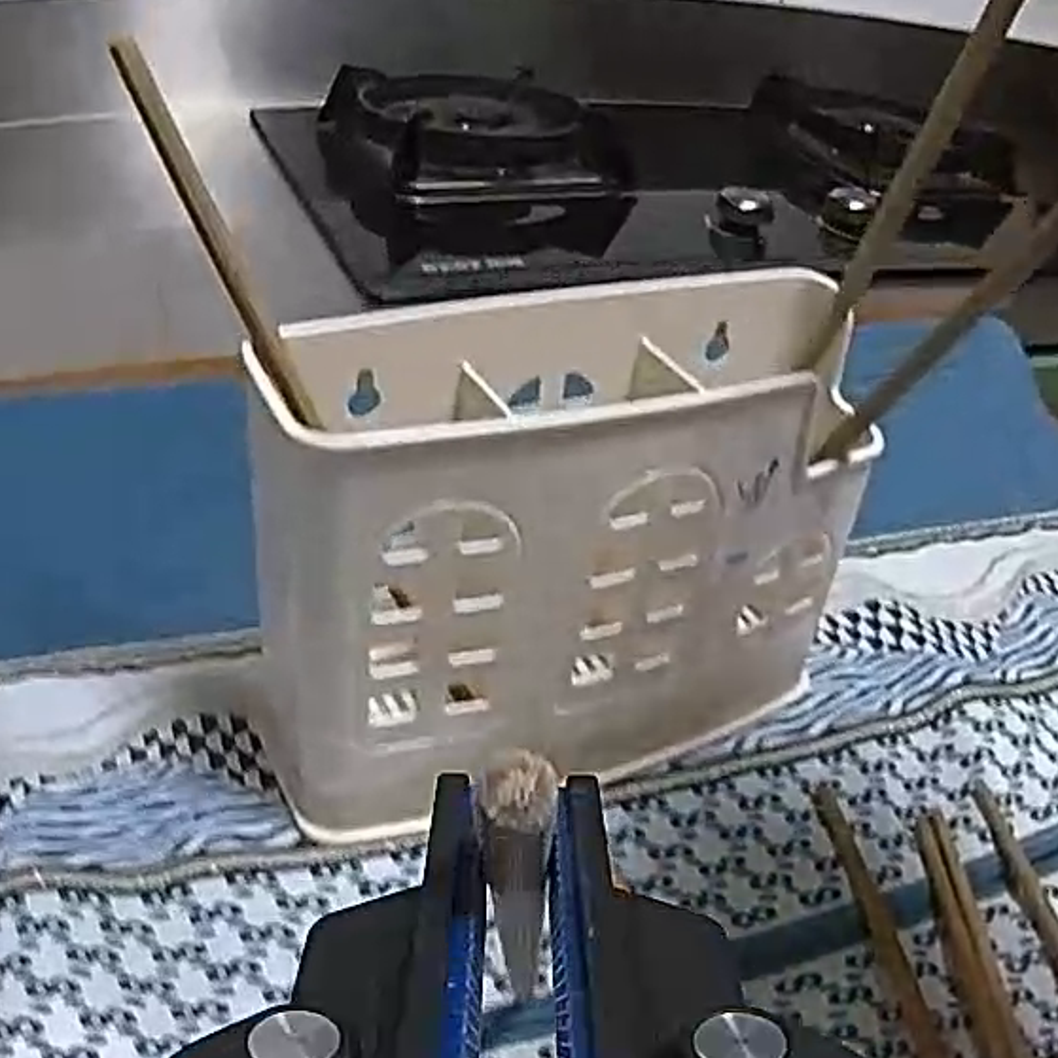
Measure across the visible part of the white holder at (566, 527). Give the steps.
True size ≈ 15.2 cm
Edge pixels: (530, 293), (597, 771)
Apparent size = √((597 - 530)² + (771 - 293)²) = 483 px
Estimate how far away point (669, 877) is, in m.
0.34
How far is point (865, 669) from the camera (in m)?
0.43
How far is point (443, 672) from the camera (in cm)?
31.9
